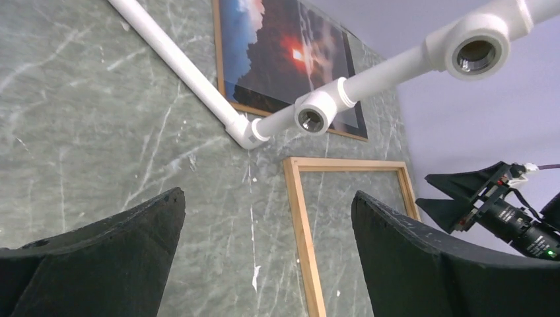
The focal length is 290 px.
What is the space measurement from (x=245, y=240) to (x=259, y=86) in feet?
0.81

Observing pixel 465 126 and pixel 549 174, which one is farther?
pixel 465 126

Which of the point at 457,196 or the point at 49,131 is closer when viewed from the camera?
the point at 49,131

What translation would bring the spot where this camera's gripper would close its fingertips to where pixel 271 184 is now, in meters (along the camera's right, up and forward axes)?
(-0.007, -0.020, 0.293)

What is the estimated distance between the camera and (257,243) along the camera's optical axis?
15.62 inches

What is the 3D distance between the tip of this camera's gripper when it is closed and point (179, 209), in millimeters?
45

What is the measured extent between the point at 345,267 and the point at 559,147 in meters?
0.58

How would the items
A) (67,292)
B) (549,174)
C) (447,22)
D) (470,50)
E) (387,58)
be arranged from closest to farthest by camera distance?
1. (67,292)
2. (470,50)
3. (549,174)
4. (447,22)
5. (387,58)

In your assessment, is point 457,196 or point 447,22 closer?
point 457,196

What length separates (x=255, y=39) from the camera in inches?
19.75

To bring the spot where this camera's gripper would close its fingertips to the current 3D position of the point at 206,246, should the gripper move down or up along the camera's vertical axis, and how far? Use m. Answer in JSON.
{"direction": "down", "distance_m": 0.087}

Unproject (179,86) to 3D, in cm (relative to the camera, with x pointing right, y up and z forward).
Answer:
(-13.3, 9.7, 37.7)

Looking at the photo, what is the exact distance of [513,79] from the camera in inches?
28.30

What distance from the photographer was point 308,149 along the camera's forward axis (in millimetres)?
527

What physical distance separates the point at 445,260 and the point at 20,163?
0.33 m

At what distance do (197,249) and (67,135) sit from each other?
18.2cm

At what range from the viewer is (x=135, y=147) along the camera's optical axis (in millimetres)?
319

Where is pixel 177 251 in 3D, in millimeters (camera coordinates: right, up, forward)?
(-114, -103, 321)

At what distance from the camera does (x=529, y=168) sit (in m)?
0.50

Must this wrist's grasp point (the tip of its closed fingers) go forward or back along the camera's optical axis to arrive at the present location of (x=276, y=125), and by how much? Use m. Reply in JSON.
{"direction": "forward", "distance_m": 0.214}

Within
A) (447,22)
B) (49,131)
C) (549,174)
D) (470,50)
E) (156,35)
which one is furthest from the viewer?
(447,22)

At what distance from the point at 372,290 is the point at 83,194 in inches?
10.97

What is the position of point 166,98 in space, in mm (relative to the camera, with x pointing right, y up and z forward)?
(-143, 79, 361)

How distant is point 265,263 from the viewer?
396 millimetres

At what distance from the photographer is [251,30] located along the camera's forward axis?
0.50 metres

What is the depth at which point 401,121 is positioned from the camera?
0.87 metres

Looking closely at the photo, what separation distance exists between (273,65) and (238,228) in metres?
0.30
